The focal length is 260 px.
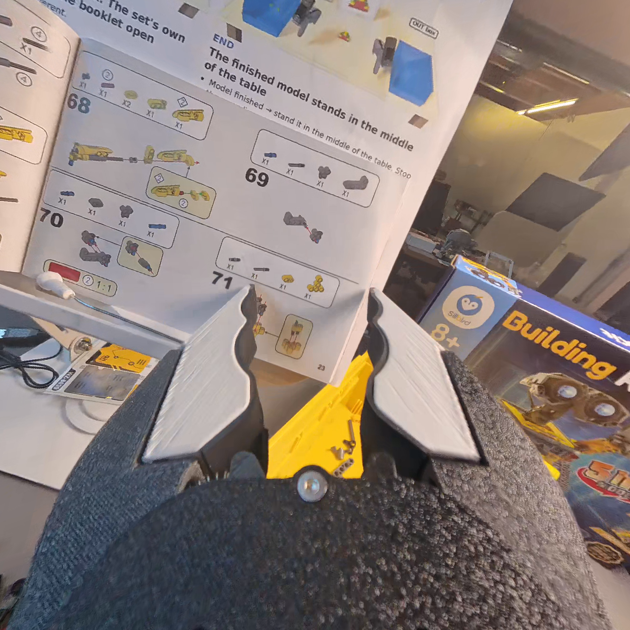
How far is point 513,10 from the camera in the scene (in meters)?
2.490

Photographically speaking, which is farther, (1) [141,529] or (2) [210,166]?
(2) [210,166]

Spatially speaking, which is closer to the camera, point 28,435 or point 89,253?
point 89,253

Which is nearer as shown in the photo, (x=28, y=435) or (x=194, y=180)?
(x=194, y=180)

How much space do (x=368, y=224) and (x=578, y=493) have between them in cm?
36.6

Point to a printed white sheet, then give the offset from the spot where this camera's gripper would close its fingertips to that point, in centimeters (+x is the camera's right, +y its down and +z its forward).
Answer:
[324, 68], offset (0.5, -11.5, -1.4)

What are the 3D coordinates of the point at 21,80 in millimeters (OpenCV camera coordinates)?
(-142, -113, 128)

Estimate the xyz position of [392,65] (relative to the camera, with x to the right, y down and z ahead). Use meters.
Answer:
(0.041, -0.132, 0.140)

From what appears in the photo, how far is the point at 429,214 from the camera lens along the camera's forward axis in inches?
86.11

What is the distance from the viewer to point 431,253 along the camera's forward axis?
147.7 cm

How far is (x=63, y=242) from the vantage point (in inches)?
5.66

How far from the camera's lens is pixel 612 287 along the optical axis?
278.0 centimetres

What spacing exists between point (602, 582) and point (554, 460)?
0.486ft

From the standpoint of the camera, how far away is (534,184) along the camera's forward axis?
1224 mm

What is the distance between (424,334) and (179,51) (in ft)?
0.606

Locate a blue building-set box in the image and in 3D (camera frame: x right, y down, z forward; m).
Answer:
(545, 392), at (0.225, 0.075, 0.257)

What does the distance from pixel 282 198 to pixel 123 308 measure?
0.108m

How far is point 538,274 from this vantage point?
4.918ft

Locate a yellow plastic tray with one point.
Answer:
(317, 426)

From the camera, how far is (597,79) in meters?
2.697
